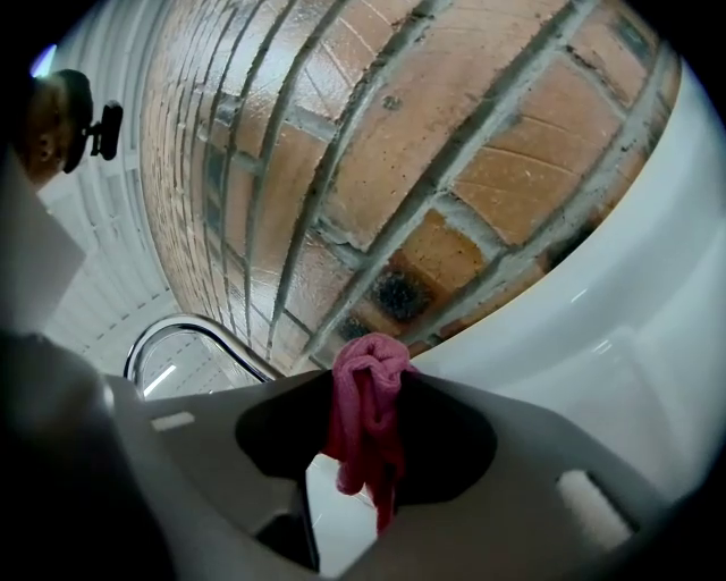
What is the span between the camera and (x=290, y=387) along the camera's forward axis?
63mm

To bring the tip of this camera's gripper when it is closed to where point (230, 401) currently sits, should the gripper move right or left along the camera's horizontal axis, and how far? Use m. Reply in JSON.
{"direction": "left", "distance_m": 0.038}

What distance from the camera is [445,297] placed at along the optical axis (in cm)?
10.5

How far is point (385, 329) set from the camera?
0.141 m

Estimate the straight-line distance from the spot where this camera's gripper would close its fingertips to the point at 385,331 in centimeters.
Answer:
4.5

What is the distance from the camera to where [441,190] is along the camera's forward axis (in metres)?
0.077

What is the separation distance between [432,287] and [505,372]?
0.070 m

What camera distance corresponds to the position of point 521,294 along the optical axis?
0.260 feet

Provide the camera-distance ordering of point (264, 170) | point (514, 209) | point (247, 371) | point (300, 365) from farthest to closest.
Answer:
point (300, 365) > point (247, 371) > point (264, 170) > point (514, 209)

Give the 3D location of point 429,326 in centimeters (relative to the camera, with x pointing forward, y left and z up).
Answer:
(12.0, -4.7, -3.0)

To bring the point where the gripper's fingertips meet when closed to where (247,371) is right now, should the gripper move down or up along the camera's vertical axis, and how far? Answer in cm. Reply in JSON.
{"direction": "down", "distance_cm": 3.3}

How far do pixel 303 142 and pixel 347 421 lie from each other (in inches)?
6.91

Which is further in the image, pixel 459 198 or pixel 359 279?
pixel 359 279

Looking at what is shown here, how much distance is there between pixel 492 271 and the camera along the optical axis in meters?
0.084

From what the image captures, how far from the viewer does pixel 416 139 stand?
0.225 feet

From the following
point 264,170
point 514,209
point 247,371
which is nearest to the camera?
point 514,209

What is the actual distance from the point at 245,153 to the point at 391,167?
0.135 m

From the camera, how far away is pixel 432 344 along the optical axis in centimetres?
12.8

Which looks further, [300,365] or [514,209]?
[300,365]

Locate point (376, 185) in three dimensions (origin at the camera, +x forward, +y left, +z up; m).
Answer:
(0.089, -0.006, 0.057)

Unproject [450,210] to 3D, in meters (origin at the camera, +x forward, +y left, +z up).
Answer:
(0.080, -0.045, 0.039)

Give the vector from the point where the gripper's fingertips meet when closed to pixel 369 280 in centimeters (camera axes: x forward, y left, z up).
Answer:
(1.7, -1.0, 5.7)

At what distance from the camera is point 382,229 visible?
0.332 feet

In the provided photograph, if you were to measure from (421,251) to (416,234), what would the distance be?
0.034 feet

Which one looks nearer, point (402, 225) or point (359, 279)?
point (402, 225)

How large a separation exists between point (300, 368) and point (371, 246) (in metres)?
0.267
